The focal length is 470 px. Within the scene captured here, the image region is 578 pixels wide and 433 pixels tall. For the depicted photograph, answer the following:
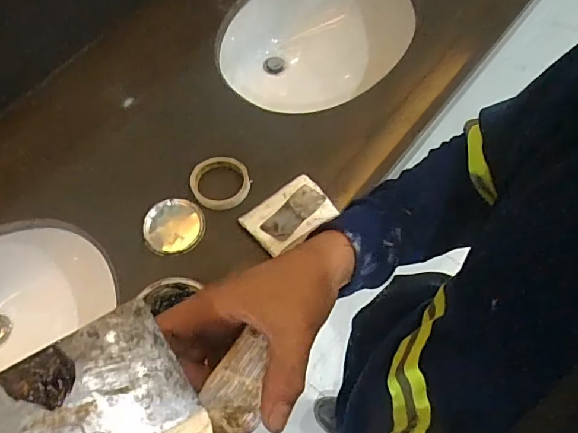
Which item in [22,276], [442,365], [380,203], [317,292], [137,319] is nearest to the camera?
[137,319]

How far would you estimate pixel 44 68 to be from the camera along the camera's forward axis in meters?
0.860

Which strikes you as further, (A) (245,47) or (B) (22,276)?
(A) (245,47)

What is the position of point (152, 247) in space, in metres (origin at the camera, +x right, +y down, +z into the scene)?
(-0.211, 0.048, 0.722)

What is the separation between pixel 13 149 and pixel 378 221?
680mm

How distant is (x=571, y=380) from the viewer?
0.311 meters

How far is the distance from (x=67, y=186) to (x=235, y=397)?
2.300 feet

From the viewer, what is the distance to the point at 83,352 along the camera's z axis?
21.3cm

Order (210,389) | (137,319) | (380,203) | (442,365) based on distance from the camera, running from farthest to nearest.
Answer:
(380,203) → (442,365) → (210,389) → (137,319)

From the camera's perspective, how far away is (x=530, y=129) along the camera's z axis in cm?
35.1

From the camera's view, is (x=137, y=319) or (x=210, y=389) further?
(x=210, y=389)

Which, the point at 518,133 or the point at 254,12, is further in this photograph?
the point at 254,12

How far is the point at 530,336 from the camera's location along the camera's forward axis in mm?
335

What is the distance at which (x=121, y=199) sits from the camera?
2.877 ft

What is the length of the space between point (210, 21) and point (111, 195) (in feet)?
1.857

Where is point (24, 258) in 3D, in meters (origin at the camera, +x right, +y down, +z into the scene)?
(-0.494, 0.078, 0.876)

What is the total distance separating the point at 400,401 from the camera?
0.369 meters

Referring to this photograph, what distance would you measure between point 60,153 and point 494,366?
2.508ft

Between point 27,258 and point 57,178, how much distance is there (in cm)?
16.9

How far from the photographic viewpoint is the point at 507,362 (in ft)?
1.095

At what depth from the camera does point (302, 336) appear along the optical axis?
28.7cm

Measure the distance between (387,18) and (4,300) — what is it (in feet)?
3.225

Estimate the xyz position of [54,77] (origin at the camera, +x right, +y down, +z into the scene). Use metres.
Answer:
(-0.441, -0.260, 0.881)
